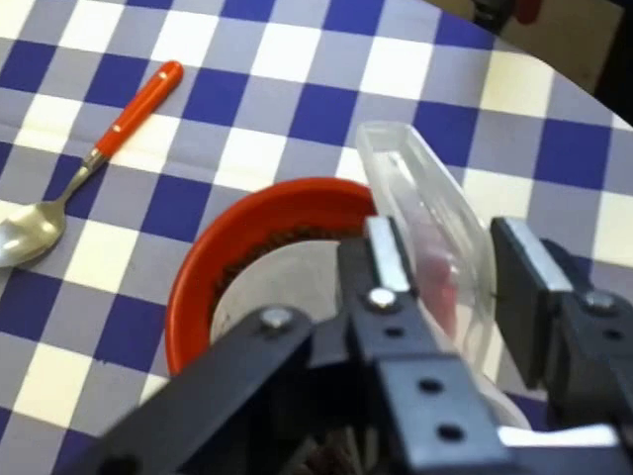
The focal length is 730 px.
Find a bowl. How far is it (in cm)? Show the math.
Location: (194, 306)
Edges: (166, 319), (347, 180)
Size in the image = √((347 − 166)² + (319 − 180)²) = 228 px
True size ≈ 13.2 cm
Distance from the camera = focal length × true size ÷ size in the image = 730 × 13.2 ÷ 228 = 42.3 cm
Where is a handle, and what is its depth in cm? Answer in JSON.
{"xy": [138, 111], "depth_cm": 53.0}
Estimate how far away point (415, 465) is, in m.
0.085
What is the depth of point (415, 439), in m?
0.090
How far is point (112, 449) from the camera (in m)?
0.093
